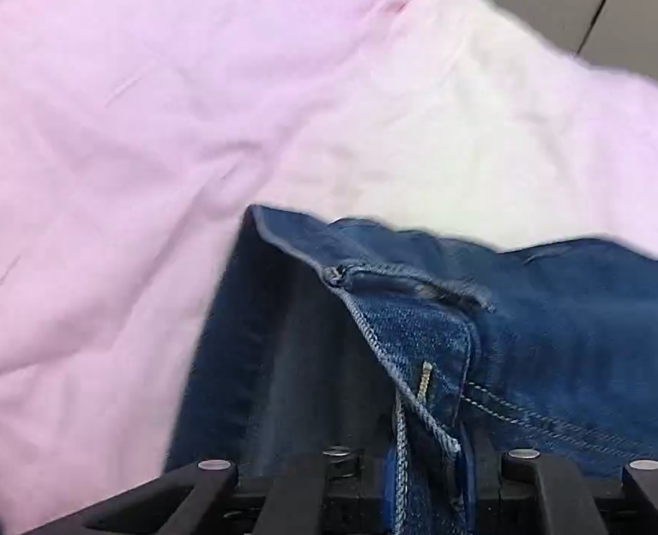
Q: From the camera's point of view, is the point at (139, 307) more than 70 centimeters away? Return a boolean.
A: false
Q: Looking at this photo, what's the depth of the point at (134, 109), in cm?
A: approximately 34.2 centimeters
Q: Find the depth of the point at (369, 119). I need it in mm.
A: approximately 449 millimeters
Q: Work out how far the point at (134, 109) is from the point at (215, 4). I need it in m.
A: approximately 0.152 meters
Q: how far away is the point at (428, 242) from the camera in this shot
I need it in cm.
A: approximately 36.6 centimeters
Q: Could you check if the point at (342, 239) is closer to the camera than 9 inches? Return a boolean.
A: false
